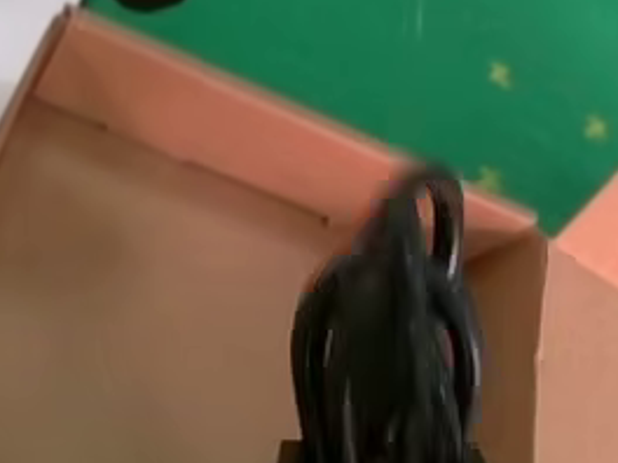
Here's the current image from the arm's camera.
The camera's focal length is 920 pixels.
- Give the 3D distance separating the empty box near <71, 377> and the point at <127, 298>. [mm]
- Just about 31 mm.
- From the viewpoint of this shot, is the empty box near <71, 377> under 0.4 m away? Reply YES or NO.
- YES
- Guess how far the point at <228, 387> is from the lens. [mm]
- Somewhere near 311 mm.
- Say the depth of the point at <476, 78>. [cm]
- The camera is 42.7 cm from the point at <476, 78>.
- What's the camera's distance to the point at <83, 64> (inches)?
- 11.5 in from the camera.
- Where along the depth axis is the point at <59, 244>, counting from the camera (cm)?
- Somewhere near 30.2 cm.
